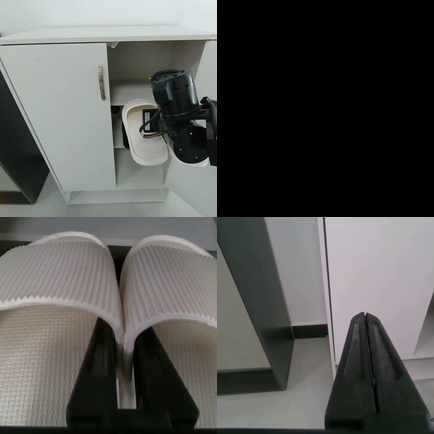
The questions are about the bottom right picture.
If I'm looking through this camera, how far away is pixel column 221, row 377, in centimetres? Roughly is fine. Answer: 74 cm.
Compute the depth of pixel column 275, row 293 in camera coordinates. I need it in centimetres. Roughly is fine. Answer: 71 cm.
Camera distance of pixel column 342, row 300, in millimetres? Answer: 509 mm.
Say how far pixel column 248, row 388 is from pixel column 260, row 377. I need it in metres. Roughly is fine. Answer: 0.07 m.
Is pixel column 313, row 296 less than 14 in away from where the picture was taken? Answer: No.
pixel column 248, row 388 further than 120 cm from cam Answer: No.
